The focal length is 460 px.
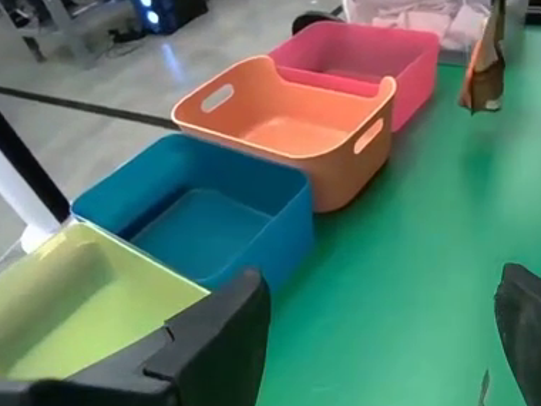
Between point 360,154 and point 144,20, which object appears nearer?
point 360,154

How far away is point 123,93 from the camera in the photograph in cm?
319.5

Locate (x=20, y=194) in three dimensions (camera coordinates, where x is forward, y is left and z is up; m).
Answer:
(1.915, 0.943, 0.032)

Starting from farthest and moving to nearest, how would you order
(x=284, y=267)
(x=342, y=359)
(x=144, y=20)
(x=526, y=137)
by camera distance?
(x=144, y=20) → (x=526, y=137) → (x=284, y=267) → (x=342, y=359)

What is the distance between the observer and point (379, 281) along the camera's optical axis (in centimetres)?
37.2

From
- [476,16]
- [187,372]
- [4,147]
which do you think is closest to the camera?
[187,372]

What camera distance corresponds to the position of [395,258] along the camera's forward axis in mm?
386

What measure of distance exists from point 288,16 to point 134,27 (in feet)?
4.71

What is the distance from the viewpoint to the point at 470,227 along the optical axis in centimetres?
38.8

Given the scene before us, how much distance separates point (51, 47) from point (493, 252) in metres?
4.66

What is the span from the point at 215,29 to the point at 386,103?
3576 millimetres

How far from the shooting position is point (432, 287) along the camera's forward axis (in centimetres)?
35.3

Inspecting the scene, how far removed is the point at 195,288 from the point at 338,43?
44.6 centimetres

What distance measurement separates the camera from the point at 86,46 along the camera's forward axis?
161.44 inches

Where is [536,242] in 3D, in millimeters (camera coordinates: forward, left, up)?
(354, -219, -33)

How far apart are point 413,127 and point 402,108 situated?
0.03 meters

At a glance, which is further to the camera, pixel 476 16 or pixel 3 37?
pixel 3 37

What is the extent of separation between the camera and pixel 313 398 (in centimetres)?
31.8

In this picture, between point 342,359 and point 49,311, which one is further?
point 49,311

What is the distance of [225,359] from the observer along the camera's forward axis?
0.249ft

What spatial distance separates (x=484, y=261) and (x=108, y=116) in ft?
9.55

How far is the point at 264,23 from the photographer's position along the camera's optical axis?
357.6 cm

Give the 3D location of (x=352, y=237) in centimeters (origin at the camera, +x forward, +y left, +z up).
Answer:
(41.9, -7.6, -3.1)
